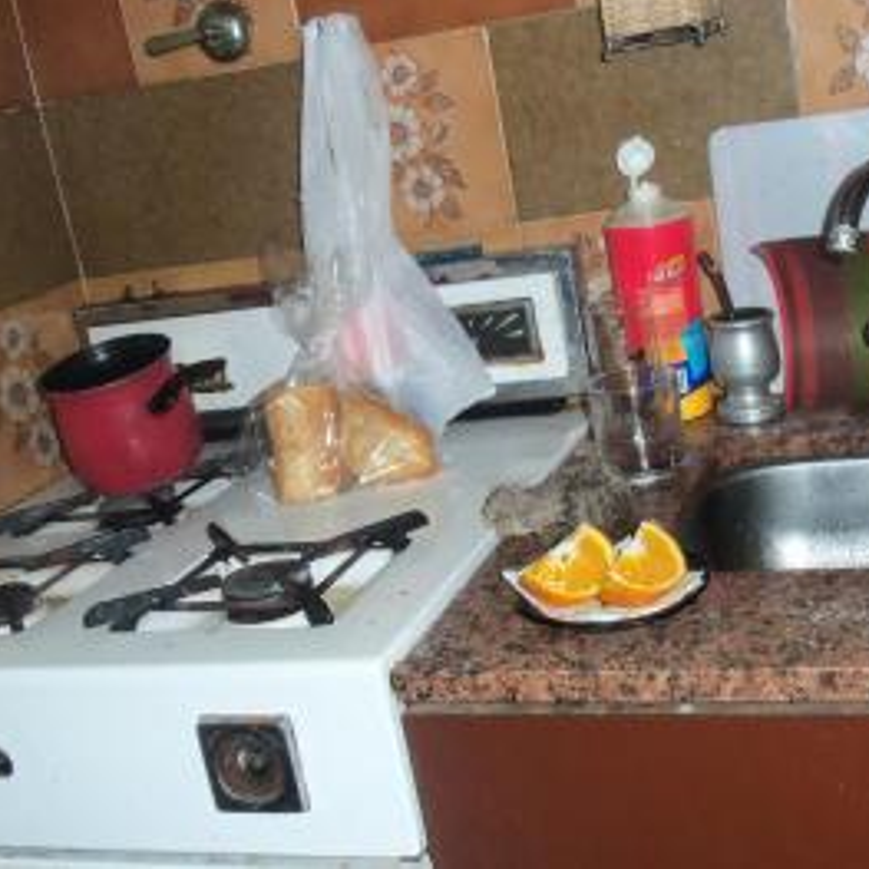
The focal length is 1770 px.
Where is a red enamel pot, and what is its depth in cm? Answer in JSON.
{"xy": [127, 411], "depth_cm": 166.3}
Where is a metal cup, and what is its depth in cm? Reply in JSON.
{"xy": [745, 365], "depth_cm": 161.6}
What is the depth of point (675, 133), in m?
1.69
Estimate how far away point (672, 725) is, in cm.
121.0
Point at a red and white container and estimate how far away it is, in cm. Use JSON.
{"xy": [659, 279], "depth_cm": 164.5}
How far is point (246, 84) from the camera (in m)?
1.79
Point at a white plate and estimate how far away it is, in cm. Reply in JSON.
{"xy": [606, 612], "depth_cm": 128.1}
